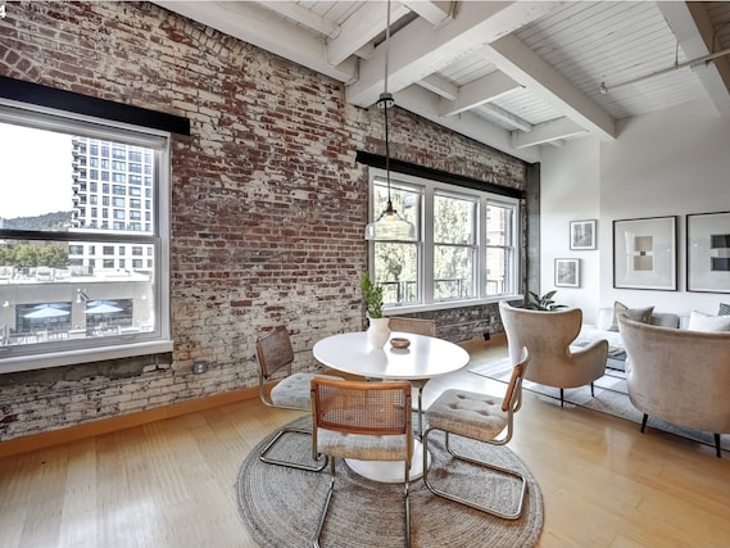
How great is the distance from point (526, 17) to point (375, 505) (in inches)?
143

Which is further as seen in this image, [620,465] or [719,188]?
[719,188]

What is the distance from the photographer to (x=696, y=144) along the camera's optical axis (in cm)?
484

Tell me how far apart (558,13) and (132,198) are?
4.16m

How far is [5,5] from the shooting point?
92.6 inches

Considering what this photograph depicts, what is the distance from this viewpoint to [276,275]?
3.62 metres

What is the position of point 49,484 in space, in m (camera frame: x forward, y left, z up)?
(2.09, 1.97, -1.31)

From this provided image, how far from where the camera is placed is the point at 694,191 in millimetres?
4855

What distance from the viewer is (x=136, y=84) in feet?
9.23

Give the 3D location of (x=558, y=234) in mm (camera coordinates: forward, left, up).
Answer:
(6332, -3529, 724)

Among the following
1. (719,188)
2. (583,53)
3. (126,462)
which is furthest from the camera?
(719,188)

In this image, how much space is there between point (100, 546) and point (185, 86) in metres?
3.33

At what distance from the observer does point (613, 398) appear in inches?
141

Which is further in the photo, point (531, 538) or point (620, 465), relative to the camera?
point (620, 465)

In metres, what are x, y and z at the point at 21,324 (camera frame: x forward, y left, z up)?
(2.49, 2.55, -0.37)

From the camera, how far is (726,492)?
218cm

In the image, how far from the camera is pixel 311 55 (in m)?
3.44

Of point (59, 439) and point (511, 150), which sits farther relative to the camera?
point (511, 150)

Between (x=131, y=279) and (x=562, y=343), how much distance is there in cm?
389

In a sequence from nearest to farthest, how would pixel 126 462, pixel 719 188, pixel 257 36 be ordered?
pixel 126 462, pixel 257 36, pixel 719 188

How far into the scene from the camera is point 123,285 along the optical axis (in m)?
2.90

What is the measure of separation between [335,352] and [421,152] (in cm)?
360

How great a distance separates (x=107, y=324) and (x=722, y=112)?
7505 mm
